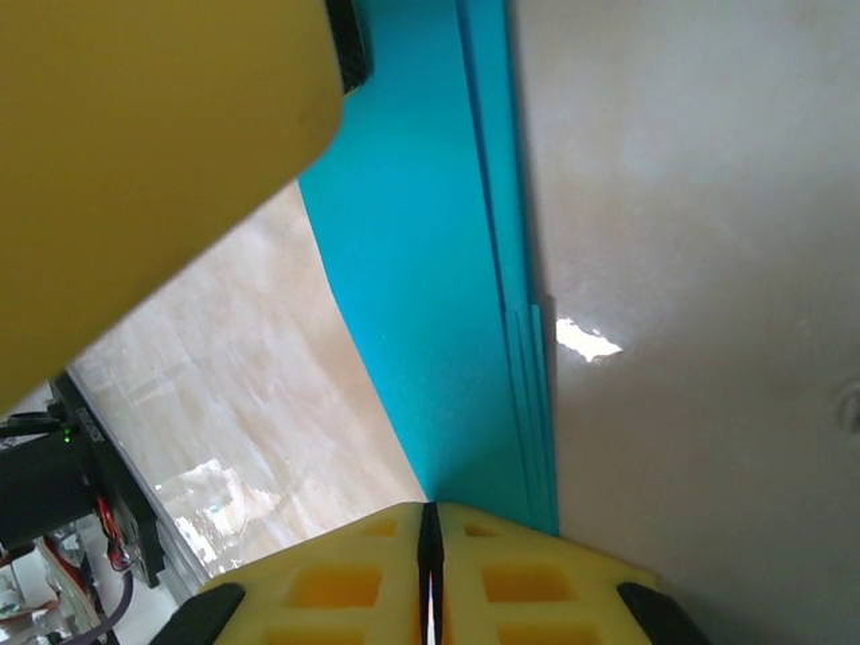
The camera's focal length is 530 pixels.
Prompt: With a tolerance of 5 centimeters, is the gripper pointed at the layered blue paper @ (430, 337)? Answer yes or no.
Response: Yes

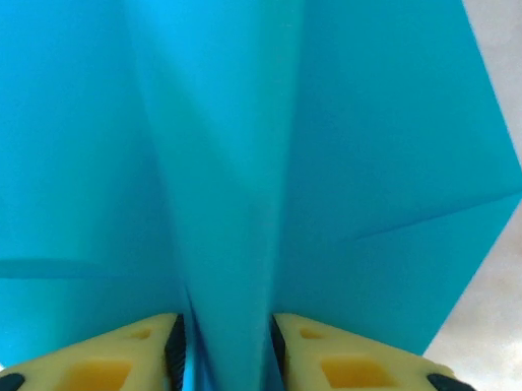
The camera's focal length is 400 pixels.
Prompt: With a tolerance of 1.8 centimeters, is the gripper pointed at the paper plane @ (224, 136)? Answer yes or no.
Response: No

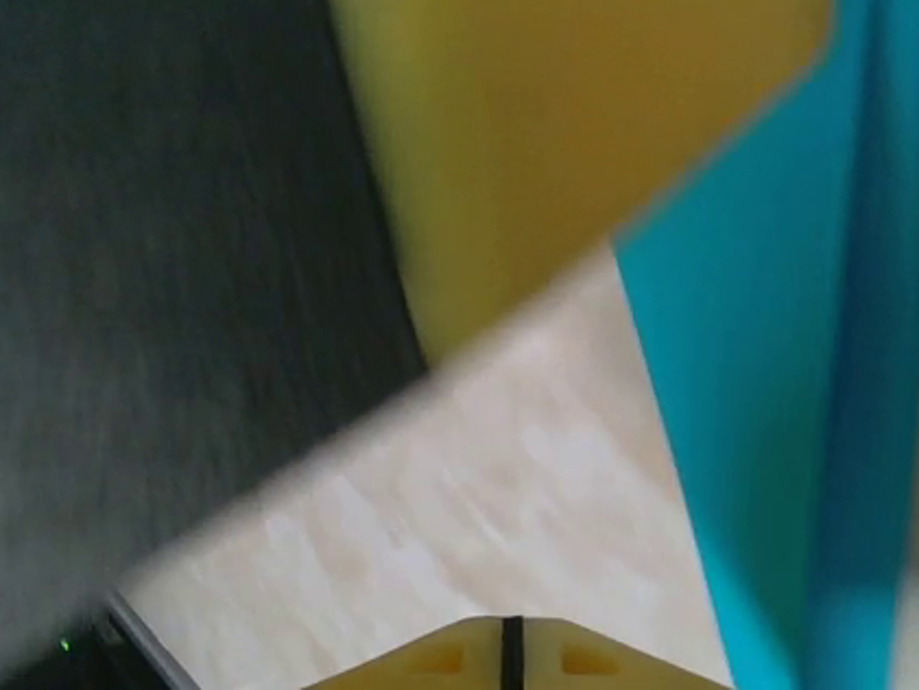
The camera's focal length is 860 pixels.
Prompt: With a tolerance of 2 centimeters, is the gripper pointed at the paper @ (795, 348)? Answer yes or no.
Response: No

